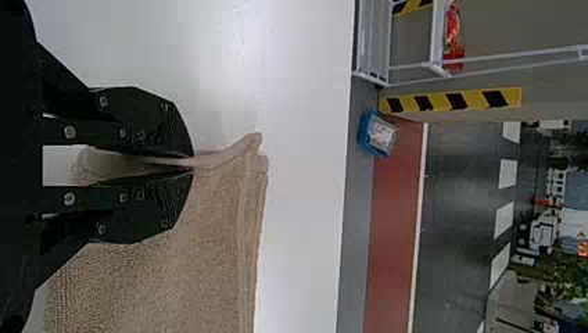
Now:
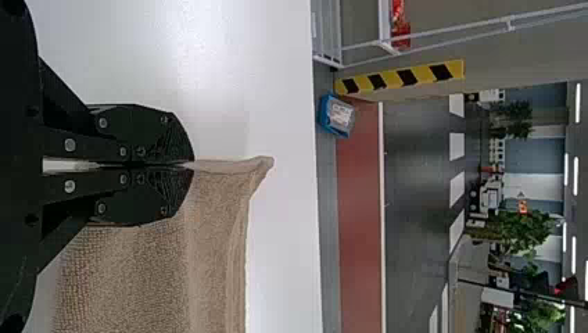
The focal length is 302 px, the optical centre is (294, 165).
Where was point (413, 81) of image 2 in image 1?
[463, 105]
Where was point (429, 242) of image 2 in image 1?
[466, 273]
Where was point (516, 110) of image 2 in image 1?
[583, 140]
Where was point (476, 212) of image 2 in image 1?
[524, 248]
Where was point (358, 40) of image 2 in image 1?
[407, 61]
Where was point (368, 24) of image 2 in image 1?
[418, 45]
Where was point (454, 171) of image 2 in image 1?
[502, 200]
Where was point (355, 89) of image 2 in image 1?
[400, 109]
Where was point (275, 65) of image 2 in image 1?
[309, 106]
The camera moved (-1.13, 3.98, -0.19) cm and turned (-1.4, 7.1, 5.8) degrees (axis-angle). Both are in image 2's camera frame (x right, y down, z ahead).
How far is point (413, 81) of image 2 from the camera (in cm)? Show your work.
In image 1: (463, 105)
Lens distortion: small
Corrected for the turn = (463, 105) rotated by (1.4, -7.1, -5.8) degrees = (411, 87)
Parallax in y = 87 - 81 = 6 px, too small to triangulate
Estimated depth: about 180.4 cm
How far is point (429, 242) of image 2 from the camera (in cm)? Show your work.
In image 1: (466, 273)
Lens distortion: small
Corrected for the turn = (466, 273) rotated by (1.4, -7.1, -5.8) degrees = (427, 244)
Parallax in x = 427 - 429 = -2 px, too small to triangulate
Estimated depth: about 453.8 cm
